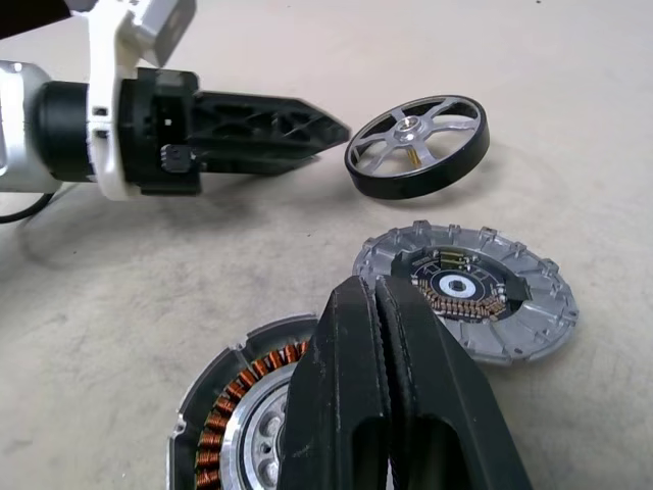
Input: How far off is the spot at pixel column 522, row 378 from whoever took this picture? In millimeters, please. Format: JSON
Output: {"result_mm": 139}
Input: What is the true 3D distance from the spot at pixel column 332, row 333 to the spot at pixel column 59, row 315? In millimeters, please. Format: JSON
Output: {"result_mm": 175}
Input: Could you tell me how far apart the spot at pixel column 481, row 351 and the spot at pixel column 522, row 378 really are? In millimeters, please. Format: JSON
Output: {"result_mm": 29}
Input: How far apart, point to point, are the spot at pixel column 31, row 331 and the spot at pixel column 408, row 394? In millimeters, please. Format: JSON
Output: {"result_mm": 195}
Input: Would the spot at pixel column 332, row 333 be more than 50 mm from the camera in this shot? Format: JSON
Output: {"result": true}
